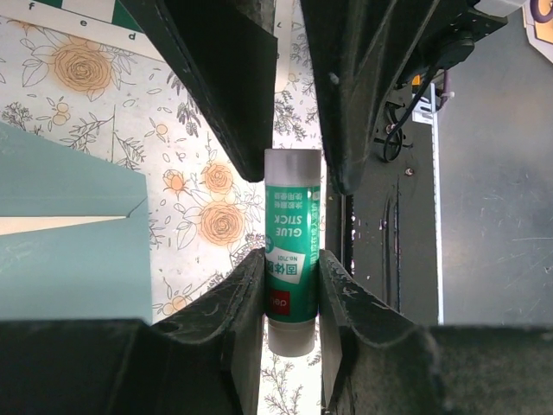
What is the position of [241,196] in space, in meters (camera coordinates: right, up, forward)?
(-0.032, 0.010, 0.352)

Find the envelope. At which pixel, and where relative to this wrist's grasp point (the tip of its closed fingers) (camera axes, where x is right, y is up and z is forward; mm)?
[33, 182], offset (-189, 39, 140)

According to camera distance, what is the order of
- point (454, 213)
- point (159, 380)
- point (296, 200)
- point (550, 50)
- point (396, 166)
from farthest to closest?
1. point (550, 50)
2. point (454, 213)
3. point (396, 166)
4. point (296, 200)
5. point (159, 380)

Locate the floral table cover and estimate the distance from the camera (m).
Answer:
(102, 95), 0.318 m

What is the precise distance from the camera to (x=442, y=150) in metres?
0.463

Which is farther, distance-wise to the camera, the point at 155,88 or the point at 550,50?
the point at 550,50

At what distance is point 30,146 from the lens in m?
0.291

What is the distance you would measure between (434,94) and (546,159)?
0.789 feet

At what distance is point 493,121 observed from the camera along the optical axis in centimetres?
51.3

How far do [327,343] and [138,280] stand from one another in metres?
0.238

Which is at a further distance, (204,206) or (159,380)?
(204,206)

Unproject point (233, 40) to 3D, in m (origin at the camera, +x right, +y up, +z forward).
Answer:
(-0.013, 0.051, 0.115)

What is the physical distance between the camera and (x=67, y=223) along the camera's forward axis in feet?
0.962

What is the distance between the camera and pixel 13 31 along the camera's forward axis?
0.300 meters

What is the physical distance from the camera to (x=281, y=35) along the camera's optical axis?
0.394 metres

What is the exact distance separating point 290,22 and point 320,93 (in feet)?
1.168

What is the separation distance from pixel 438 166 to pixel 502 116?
0.542ft

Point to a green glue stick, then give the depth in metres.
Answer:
(292, 241), 0.125 metres

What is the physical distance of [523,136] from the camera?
536mm

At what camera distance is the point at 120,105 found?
1.058ft
